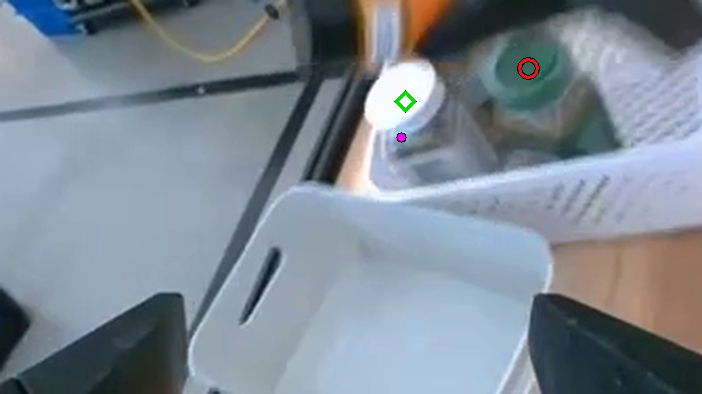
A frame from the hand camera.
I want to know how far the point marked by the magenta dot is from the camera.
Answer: 0.385 metres
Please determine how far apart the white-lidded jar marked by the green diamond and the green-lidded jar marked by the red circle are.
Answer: 0.069 metres
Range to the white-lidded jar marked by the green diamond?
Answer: 0.385 metres
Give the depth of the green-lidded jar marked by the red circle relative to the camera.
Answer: 0.355 metres
